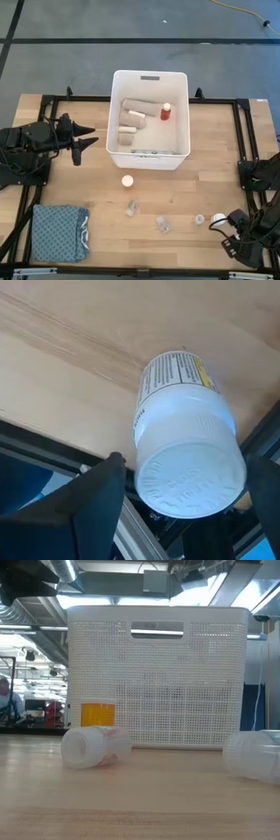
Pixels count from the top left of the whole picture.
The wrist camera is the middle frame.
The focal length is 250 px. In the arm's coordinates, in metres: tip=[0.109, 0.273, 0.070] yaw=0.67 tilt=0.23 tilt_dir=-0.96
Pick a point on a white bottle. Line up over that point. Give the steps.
White bottle: pixel (185, 442)
Spot straight below the gripper: (190, 463)
Offset right in the image ≈ -0.004 m
Offset up in the image ≈ 0.024 m
Image right, in the arm's axes = (cos(yaw), sin(yaw)) = (cos(0.67), sin(0.67)) = (0.784, 0.621)
Image up, in the arm's axes = (-sin(yaw), cos(yaw)) = (-0.621, 0.784)
Move = offset right × image right + offset up × image up = -0.004 × (0.784, 0.621) + 0.024 × (-0.621, 0.784) = (-0.018, 0.016) m
New position = tip + move = (0.109, 0.273) + (-0.018, 0.016) = (0.091, 0.289) m
Length of the move = √((-0.018)² + 0.016²) = 0.024 m
Lined up before the move (within 0.02 m)? 0.024 ≥ 0.02, so no
